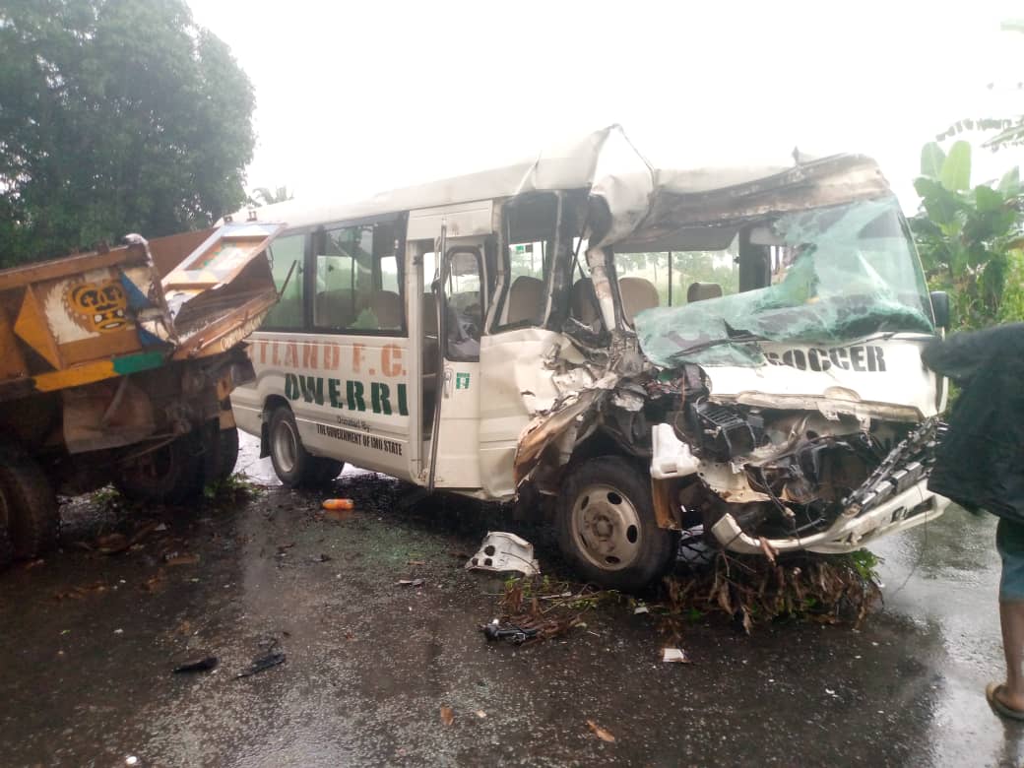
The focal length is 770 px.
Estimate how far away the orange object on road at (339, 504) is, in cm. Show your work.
Edge pixels: (321, 505), (354, 504)
Actual span ≈ 29.0 cm
Apparent span = √((354 − 321)² + (505 − 504)²) = 33 px
Depth = focal length × actual span / apparent span = 770 × 29.0 / 33 = 676.7 cm
